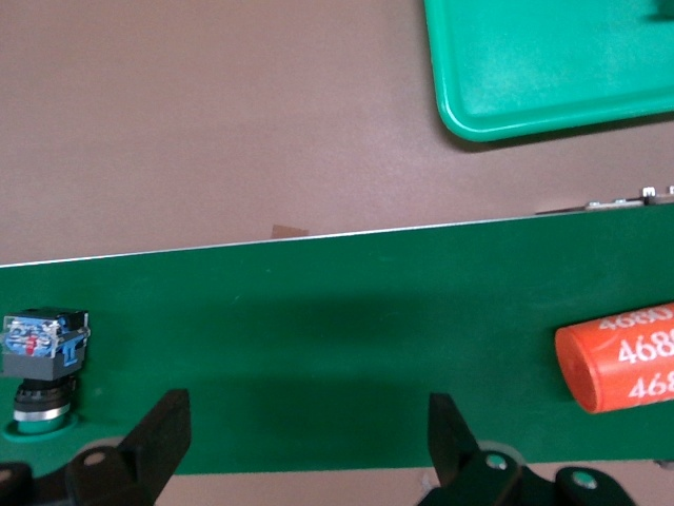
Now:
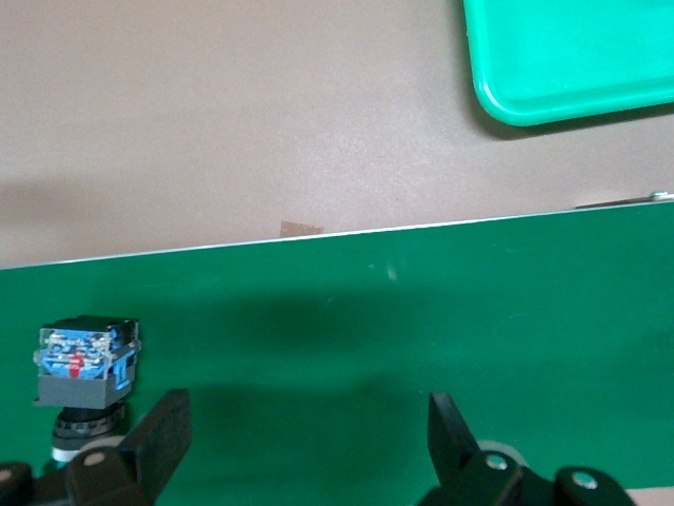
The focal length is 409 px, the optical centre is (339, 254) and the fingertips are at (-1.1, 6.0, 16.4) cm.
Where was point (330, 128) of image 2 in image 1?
[315, 142]
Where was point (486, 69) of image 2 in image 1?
[448, 91]
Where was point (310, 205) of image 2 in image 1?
[297, 210]
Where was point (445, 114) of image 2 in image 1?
[417, 130]
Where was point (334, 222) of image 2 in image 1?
[318, 226]
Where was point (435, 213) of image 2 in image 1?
[407, 218]
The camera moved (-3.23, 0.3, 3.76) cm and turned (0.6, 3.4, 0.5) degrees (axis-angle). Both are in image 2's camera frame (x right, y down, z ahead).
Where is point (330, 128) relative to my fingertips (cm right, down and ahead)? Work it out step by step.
Match in image 1: (315, 142)
Lens distortion: small
Corrected for the turn = (315, 142) rotated by (-0.6, -3.4, -0.5) degrees = (290, 146)
Disparity in x = 290 - 330 = -40 px
Pixels from centre = 290 - 339 = -49 px
Depth = (focal length * move right - pixels from centre * move ahead) / disparity = (409 * (-3.23) - (-49) * 3.76) / (-40) = (-1321.07 - (-184.24)) / (-40) = -1136.83 / (-40) = 28.4 cm
Right of the camera = (x - centre x) * depth / focal length = (330 - 339) * 28.4 / 409 = -0.6 cm
Down from the camera = (y - centre y) * depth / focal length = (128 - 254) * 28.4 / 409 = -8.7 cm
From the fingertips = (right, down, depth) - fingertips = (-0.6, -8.7, 28.4) - (-1.1, 6.0, 16.4) = (0.5, -14.7, 12.0) cm
Would closing now pinch that exact spot? no
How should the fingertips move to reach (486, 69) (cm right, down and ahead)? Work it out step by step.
Match in image 1: (448, 91)
Lens distortion: small
Corrected for the turn = (448, 91) rotated by (-0.6, -3.4, -0.5) degrees = (421, 97)
Disparity in x = 421 - 486 = -65 px
Pixels from centre = 421 - 339 = 82 px
Depth = (focal length * move right - pixels from centre * move ahead) / disparity = (409 * (-3.23) - 82 * 3.76) / (-65) = (-1321.07 - 308.32) / (-65) = -1629.39 / (-65) = 25.1 cm
Right of the camera ~ 9.1 cm
Down from the camera ~ -11.5 cm
From the fingertips = (right, down, depth) - fingertips = (9.1, -11.5, 25.1) - (-1.1, 6.0, 16.4) = (10.2, -17.5, 8.7) cm
Would closing now pinch that exact spot? no
